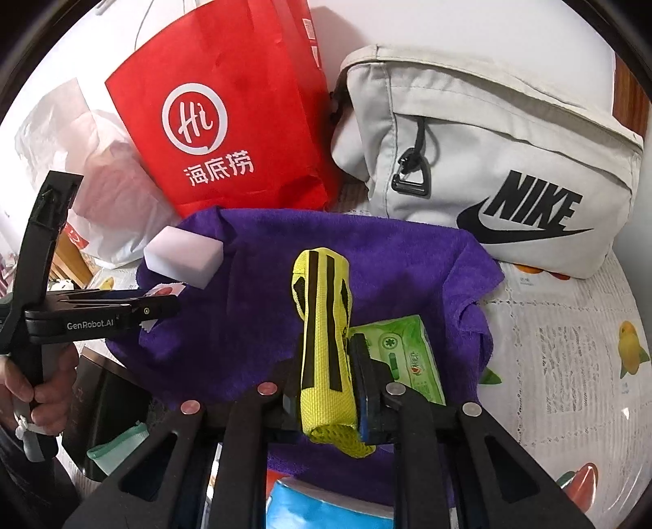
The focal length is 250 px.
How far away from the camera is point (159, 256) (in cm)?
22.3

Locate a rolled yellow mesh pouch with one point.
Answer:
(324, 322)

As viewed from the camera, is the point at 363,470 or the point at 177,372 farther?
the point at 177,372

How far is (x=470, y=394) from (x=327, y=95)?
12.51 inches

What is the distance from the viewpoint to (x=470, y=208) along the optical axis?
172 mm

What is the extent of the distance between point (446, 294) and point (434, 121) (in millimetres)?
130

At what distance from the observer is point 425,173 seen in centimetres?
17.4

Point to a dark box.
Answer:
[102, 403]

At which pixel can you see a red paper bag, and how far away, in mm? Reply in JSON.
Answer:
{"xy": [228, 110], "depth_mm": 182}

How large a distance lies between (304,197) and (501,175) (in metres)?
0.195

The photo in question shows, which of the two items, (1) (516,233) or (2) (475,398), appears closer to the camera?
(2) (475,398)

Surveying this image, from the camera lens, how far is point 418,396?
72 mm

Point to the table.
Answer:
(570,366)

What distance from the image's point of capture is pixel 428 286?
0.189 metres

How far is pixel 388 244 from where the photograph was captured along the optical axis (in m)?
0.218

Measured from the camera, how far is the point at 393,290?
200 millimetres

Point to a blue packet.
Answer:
(326,509)

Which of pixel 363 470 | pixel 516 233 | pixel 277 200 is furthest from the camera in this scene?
pixel 277 200

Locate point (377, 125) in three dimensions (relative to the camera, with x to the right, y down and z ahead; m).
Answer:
(0.039, -0.127, 0.181)

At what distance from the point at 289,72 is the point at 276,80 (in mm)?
14

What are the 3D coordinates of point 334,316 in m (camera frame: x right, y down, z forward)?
(0.002, 0.017, 0.107)

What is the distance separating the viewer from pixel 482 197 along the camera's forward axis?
6.29 inches

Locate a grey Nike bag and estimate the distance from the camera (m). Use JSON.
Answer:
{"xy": [488, 143], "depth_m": 0.136}
